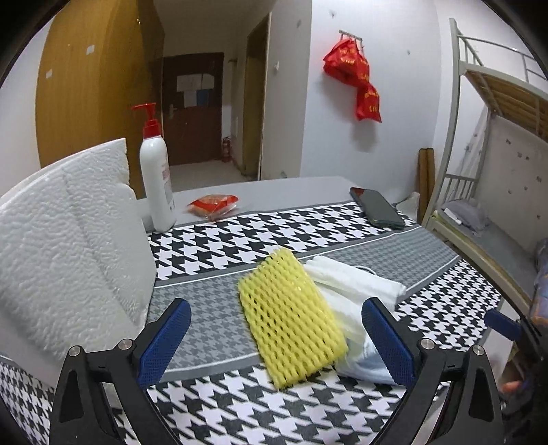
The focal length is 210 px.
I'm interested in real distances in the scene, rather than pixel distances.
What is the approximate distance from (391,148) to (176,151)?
3.33m

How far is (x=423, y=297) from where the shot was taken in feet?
0.70

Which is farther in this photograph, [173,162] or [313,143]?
[173,162]

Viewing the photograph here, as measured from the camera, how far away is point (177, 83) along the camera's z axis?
2.53 meters

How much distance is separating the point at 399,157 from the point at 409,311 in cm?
188.2

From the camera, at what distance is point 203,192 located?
0.43 meters

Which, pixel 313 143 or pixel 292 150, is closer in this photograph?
pixel 313 143

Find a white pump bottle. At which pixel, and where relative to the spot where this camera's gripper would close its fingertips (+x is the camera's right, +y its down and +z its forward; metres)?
(156, 178), offset (-0.169, -0.120, 0.126)

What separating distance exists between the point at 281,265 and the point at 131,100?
2118mm

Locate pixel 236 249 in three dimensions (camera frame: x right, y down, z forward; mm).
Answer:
(-52, 15, 280)

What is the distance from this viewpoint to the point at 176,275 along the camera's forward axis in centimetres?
23.1

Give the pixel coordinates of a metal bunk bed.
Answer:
(457,102)

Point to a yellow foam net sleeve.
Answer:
(291, 318)

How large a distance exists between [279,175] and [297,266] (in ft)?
5.26

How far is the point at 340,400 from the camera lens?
0.407 ft

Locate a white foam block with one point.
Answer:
(69,246)

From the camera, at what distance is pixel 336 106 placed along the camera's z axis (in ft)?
3.79

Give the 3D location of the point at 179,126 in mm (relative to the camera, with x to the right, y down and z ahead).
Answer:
(-1648, -1926, 2976)

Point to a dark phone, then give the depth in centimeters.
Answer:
[377, 207], 39.0 centimeters

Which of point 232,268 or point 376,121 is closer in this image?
point 232,268

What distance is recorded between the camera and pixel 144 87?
5.212 ft

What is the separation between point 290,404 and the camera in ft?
0.41

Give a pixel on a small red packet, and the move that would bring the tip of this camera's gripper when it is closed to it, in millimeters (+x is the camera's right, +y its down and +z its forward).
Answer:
(212, 204), offset (-104, -92, 207)
